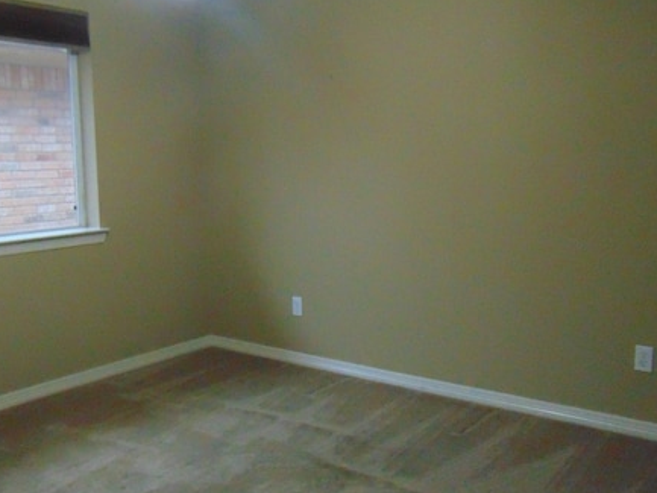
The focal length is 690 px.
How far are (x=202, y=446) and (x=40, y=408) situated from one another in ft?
3.31

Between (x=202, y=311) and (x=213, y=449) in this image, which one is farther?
(x=202, y=311)

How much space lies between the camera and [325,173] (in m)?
4.00

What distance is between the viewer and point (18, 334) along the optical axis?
356 cm

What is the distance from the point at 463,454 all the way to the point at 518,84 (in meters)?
1.73

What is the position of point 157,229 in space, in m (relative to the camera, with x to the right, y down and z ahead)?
(-1.07, -0.10, 4.27)

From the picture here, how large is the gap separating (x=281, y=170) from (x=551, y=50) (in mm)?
1685

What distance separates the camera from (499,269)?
348cm

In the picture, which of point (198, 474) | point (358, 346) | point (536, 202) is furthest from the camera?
point (358, 346)

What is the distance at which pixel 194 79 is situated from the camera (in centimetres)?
441

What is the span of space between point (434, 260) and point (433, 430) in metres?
0.89

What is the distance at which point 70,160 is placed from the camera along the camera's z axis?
3885mm

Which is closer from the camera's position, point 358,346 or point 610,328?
point 610,328

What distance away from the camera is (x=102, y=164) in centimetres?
391

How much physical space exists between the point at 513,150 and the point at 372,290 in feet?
3.63

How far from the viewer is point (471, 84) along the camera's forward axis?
345cm

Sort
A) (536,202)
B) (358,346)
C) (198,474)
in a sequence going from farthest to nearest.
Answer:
(358,346) → (536,202) → (198,474)

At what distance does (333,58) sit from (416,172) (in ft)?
2.71

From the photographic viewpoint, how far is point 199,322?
15.1ft

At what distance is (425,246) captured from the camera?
12.1 ft

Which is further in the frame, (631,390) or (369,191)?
(369,191)

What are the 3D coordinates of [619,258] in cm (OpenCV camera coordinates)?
(130, 5, 316)

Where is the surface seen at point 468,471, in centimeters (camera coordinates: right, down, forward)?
(57, 92, 285)
